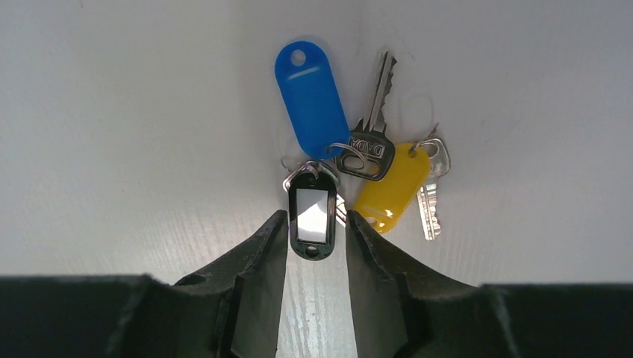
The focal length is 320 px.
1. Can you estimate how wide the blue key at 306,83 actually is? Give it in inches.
0.9
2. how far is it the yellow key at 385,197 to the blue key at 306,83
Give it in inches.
2.4
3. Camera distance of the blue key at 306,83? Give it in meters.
0.129
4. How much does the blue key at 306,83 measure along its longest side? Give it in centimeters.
4.9
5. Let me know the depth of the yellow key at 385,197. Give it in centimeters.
14.6
